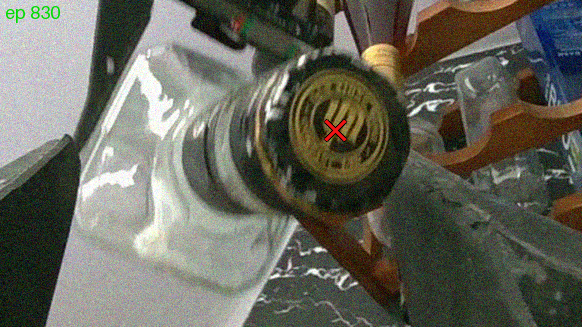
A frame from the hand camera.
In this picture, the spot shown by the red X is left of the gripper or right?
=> right
